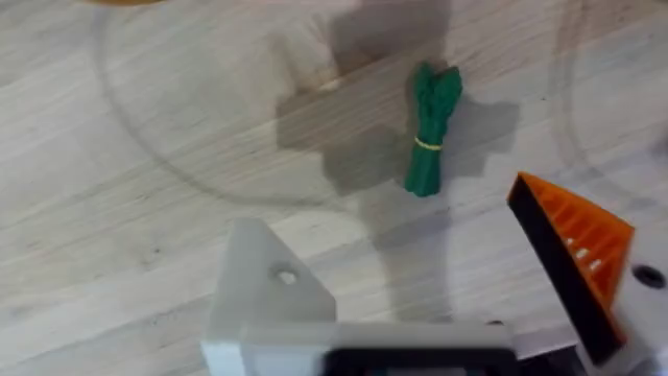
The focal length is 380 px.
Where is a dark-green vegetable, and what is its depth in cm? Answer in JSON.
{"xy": [432, 132], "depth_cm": 26.9}
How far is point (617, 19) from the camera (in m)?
0.265
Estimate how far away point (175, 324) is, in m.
0.360
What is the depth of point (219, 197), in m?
0.313
